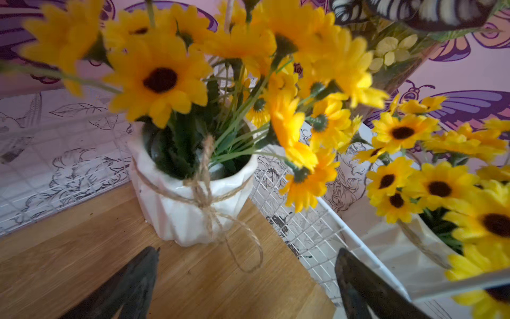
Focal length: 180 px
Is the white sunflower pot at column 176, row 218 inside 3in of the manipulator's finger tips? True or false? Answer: True
